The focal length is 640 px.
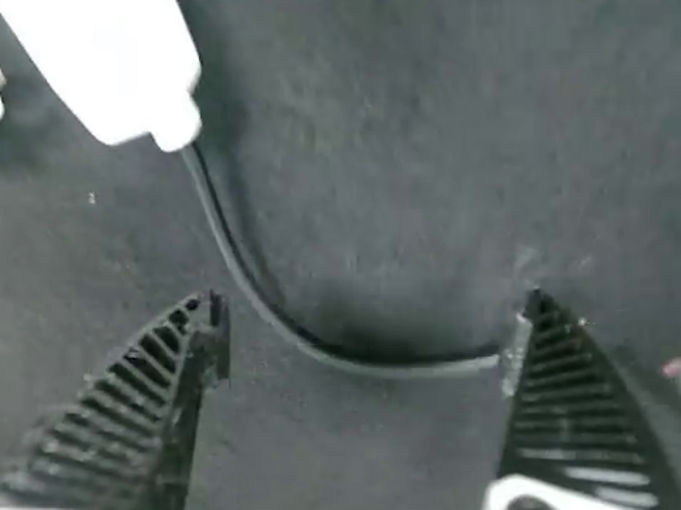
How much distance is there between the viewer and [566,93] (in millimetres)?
132

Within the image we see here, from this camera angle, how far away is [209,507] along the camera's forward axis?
222 millimetres

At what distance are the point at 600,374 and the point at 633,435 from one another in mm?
14

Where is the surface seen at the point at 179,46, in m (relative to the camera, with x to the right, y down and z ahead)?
(-0.030, -0.040, 0.119)

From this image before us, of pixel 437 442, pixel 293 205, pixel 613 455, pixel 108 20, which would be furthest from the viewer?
pixel 437 442

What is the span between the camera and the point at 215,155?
14.9 centimetres

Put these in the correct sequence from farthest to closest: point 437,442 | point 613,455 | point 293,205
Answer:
1. point 437,442
2. point 293,205
3. point 613,455

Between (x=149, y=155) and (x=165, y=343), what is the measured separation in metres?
0.059

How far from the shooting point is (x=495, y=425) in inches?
7.15

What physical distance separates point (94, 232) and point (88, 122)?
4.8 centimetres

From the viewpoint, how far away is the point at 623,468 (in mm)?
89

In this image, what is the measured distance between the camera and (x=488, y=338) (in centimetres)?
16.7

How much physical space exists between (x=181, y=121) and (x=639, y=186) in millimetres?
96

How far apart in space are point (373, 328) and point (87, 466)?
95 mm

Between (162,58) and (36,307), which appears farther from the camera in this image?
(36,307)

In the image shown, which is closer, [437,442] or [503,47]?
[503,47]

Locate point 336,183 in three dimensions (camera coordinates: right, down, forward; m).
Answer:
(-0.001, -0.016, 0.149)

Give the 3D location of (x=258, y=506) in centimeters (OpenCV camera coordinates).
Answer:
(-2.7, 8.3, 21.7)

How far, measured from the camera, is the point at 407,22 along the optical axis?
0.128m

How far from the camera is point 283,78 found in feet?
0.450

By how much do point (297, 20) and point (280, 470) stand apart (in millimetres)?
139

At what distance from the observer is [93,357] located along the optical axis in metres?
0.192
